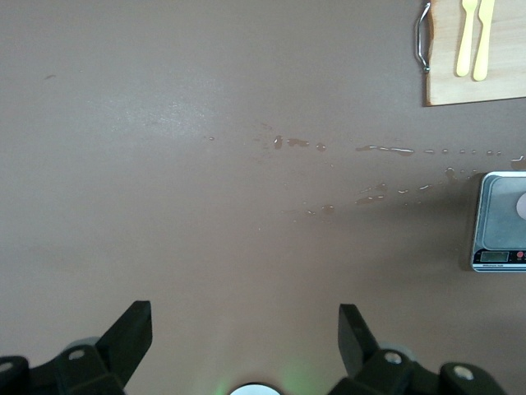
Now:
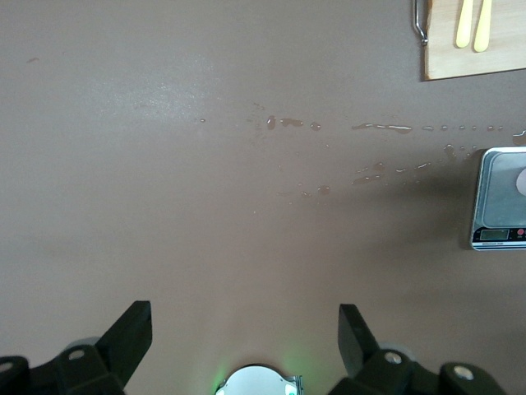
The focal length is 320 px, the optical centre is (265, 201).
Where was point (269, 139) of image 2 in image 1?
[275, 158]
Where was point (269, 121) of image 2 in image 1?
[276, 141]
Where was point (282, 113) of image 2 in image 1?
[289, 134]
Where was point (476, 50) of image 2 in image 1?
[475, 79]
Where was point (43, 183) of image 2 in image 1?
[52, 195]
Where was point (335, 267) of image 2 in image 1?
[337, 285]
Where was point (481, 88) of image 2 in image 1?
[480, 114]
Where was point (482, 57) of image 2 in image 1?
[480, 85]
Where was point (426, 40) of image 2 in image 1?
[427, 68]
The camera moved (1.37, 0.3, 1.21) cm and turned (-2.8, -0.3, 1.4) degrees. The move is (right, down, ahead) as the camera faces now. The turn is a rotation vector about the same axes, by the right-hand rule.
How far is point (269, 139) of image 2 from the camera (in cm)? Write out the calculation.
Same point in image 1: (275, 158)
Lens distortion: small
Corrected for the turn = (275, 158) rotated by (2.8, 0.3, -1.4) degrees = (276, 142)
Shift in x = 276 - 269 = 7 px, too small to triangulate
Depth ≈ 59.9 cm
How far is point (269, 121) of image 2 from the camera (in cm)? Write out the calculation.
Same point in image 1: (276, 141)
Lens distortion: small
Corrected for the turn = (276, 141) rotated by (2.8, 0.3, -1.4) degrees = (276, 124)
Shift in x = 276 - 269 = 7 px, too small to triangulate
Depth ≈ 59.0 cm
